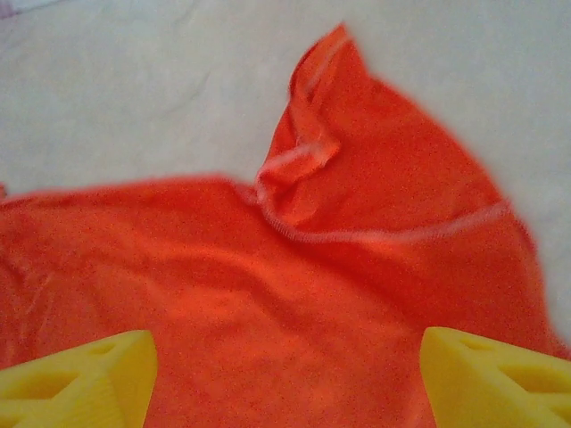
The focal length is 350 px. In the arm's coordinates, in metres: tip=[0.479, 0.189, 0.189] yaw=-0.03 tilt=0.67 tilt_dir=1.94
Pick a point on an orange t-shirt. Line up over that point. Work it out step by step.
Orange t-shirt: pixel (288, 290)
Spot straight below the gripper: (355, 296)
Gap right in the image: about -0.049 m
Gap up in the image: about 0.004 m
Image right, in the arm's axes = (cos(yaw), sin(yaw)) = (cos(-0.03), sin(-0.03)) = (1.000, -0.030)
Image up, in the arm's axes = (-sin(yaw), cos(yaw)) = (0.030, 1.000)
Move = gap right * image right + gap up * image up = -0.049 * (1.000, -0.030) + 0.004 * (0.030, 1.000) = (-0.049, 0.005) m
Target = tip + move = (0.479, 0.189) + (-0.049, 0.005) = (0.430, 0.194) m
Length of the move = sqrt((-0.049)^2 + 0.005^2) = 0.049 m
Already lined up (within 0.02 m)? 0.049 >= 0.02, so no
